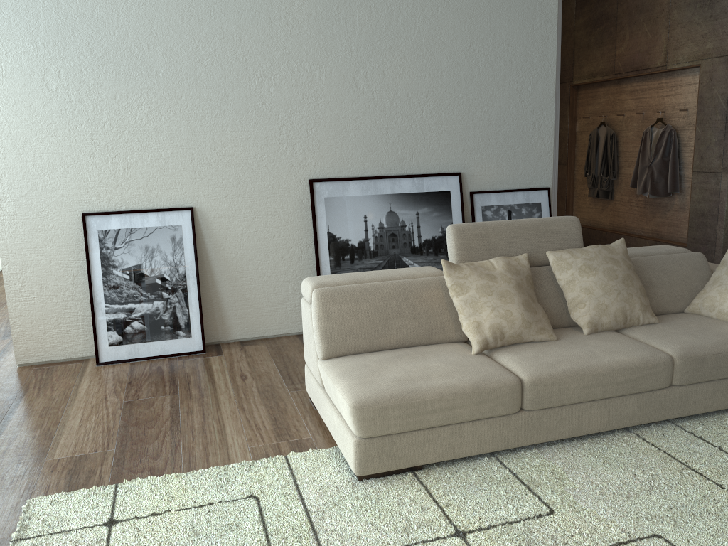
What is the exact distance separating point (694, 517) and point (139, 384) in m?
2.96

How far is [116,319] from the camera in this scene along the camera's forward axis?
4159mm

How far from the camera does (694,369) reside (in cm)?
296

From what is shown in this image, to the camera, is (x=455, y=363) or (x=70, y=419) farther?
(x=70, y=419)

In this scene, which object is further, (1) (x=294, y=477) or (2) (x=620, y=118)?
(2) (x=620, y=118)

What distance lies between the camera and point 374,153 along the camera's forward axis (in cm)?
460

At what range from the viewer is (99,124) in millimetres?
4036

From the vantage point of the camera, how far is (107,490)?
8.43 feet

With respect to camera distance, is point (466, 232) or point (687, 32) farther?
point (687, 32)

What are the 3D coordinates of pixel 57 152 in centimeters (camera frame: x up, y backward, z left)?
(76, -400, 194)

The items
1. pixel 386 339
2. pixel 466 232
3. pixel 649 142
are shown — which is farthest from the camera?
pixel 649 142

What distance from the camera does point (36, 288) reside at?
4.10m

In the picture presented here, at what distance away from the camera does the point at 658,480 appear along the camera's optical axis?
8.29ft

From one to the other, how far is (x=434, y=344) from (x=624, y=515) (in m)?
1.16

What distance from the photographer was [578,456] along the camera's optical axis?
2739 millimetres

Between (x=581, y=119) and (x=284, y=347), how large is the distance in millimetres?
5142

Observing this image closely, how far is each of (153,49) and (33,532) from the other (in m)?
2.96

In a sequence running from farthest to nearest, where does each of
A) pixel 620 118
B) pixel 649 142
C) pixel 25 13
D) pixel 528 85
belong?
1. pixel 620 118
2. pixel 649 142
3. pixel 528 85
4. pixel 25 13

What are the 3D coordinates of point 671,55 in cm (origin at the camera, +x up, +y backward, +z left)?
(210, -608, -297)

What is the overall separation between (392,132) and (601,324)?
2.15 metres

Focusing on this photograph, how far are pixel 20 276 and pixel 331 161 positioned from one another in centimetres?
219

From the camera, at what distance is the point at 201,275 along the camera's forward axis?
4.40m

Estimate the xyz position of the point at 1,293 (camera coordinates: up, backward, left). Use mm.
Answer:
(-211, -6334, 3646)
